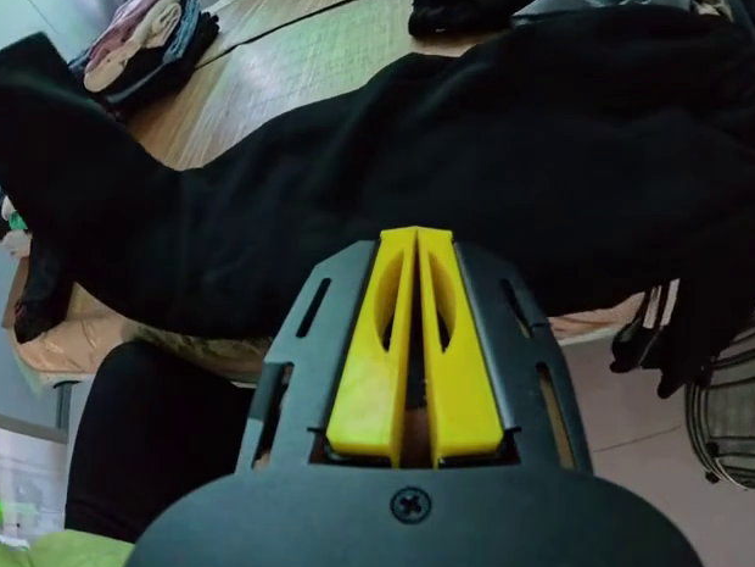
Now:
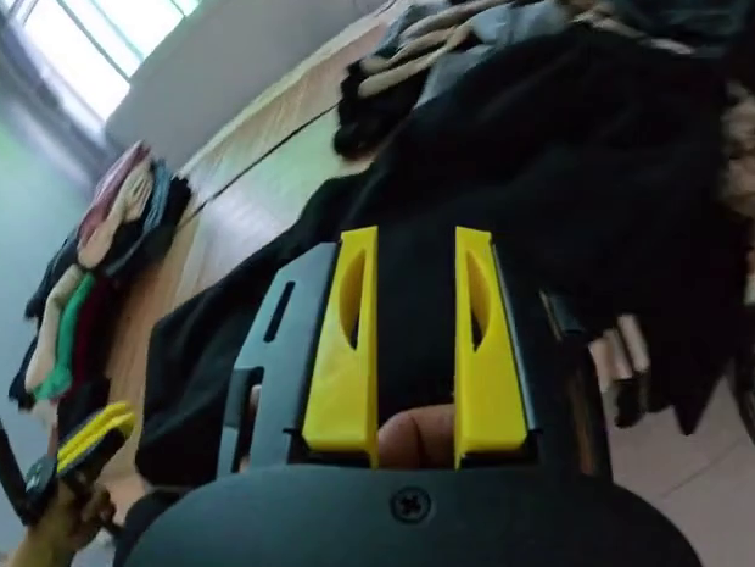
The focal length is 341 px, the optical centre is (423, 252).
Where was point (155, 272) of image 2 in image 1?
[163, 109]
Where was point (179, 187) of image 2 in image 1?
[208, 24]
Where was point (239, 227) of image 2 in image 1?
[268, 81]
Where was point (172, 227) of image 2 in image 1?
[191, 64]
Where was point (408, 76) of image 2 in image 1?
out of view
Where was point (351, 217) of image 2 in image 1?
[434, 97]
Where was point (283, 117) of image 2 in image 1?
out of view
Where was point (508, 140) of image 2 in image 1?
[625, 85]
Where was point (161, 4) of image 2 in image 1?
out of view
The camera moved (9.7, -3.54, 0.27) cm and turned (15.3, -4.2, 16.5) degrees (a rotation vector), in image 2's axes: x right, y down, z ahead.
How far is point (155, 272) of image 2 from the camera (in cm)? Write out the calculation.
Match in image 1: (163, 109)
Lens distortion: too large to triangulate
Depth by eye: about 91.4 cm
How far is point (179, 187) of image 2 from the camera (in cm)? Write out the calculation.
Match in image 1: (208, 24)
Lens distortion: too large to triangulate
Depth by eye: about 115.0 cm
